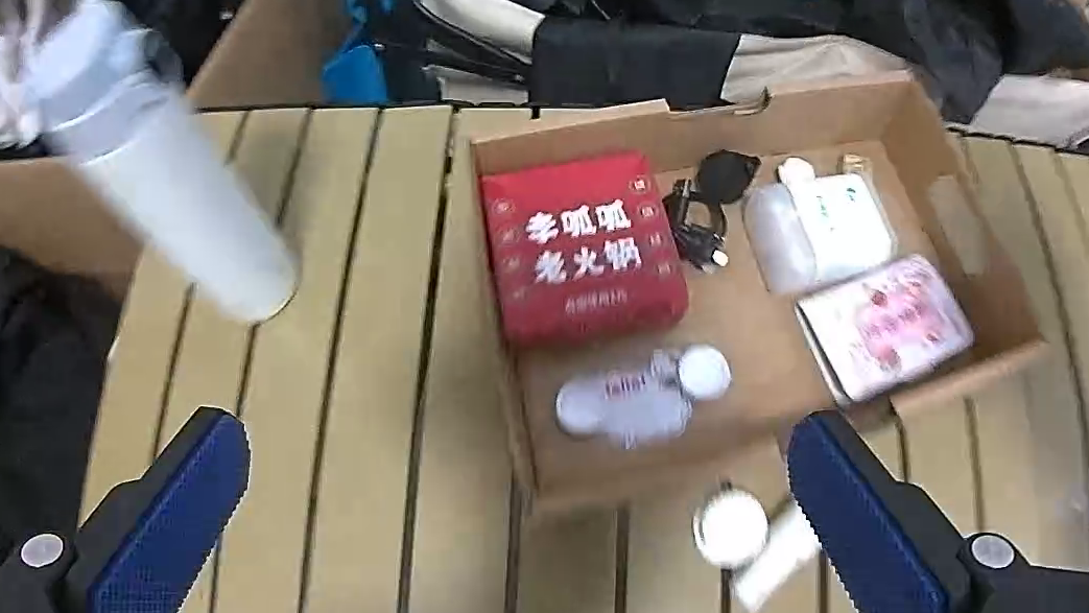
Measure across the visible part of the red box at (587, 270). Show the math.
Physical size ≈ 10.9 cm
Opposite edges: (567, 161), (601, 341)
Size in pixels = √((601 − 567)² + (341 − 161)²) = 183 px
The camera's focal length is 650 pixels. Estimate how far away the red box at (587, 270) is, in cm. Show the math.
Depth = focal length × physical size ÷ size in pixels = 650 × 10.9 ÷ 183 = 38.7 cm
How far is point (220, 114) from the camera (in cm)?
48.1
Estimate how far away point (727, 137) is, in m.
0.40
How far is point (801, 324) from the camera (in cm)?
36.2
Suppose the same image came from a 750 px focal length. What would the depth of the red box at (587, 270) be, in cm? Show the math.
Depth = focal length × physical size ÷ size in pixels = 750 × 10.9 ÷ 183 = 44.7 cm
